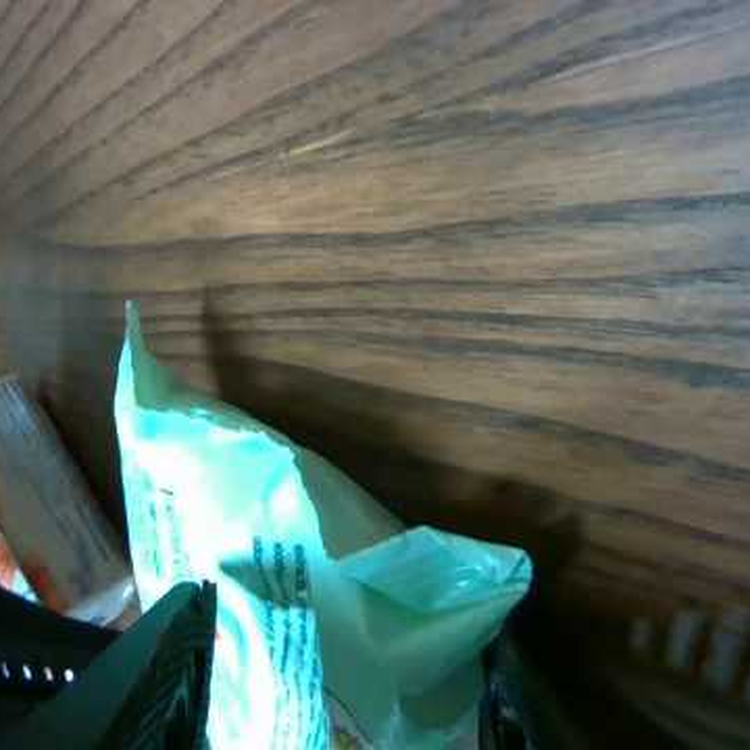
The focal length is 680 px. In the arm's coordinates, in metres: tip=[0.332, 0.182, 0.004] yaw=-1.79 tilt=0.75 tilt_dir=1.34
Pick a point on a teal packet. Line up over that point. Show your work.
Teal packet: pixel (363, 603)
Going straight down, the gripper lands at: (349, 620)
Offset right in the image ≈ 0.008 m
Offset up in the image ≈ 0.011 m
Image right, in the arm's axes = (cos(yaw), sin(yaw)) = (cos(-1.79), sin(-1.79)) = (-0.217, -0.976)
Image up, in the arm's axes = (-sin(yaw), cos(yaw)) = (0.976, -0.217)
Move = offset right × image right + offset up × image up = 0.008 × (-0.217, -0.976) + 0.011 × (0.976, -0.217) = (0.009, -0.010) m
Target = tip + move = (0.332, 0.182) + (0.009, -0.010) = (0.341, 0.172) m
Distance to move = √(0.009² + (-0.010)²) = 0.013 m
Already lined up (within 0.02 m)? 0.013 < 0.02, so yes
